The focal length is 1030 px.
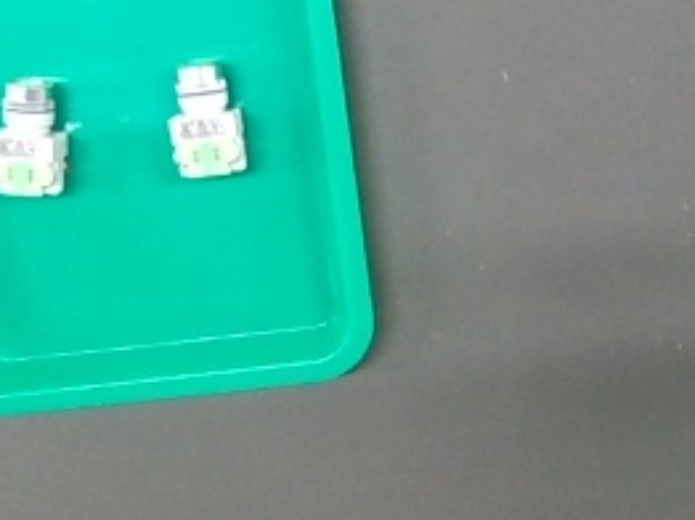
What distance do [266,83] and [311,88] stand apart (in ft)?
0.110

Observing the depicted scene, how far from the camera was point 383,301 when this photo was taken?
623 millimetres

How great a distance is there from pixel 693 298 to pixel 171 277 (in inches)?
12.40

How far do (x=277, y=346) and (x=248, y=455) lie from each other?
82mm

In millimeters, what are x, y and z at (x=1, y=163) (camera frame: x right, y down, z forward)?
(-195, -55, 585)

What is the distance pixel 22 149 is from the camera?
1.912ft

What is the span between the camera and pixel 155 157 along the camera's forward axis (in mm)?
607

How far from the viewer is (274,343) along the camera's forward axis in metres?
0.622

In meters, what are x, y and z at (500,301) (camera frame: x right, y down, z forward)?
(0.092, 0.025, 0.620)

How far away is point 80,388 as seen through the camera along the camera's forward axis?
616 millimetres

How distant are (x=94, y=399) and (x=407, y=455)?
194mm

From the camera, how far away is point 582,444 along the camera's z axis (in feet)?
2.102

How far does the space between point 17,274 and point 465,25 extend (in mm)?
307

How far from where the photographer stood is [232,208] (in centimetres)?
61.3

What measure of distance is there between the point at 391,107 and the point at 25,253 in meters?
0.238

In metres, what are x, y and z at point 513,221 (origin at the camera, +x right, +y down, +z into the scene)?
(0.098, -0.023, 0.606)

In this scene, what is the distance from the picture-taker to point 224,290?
0.625 m

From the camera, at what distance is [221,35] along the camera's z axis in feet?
1.924
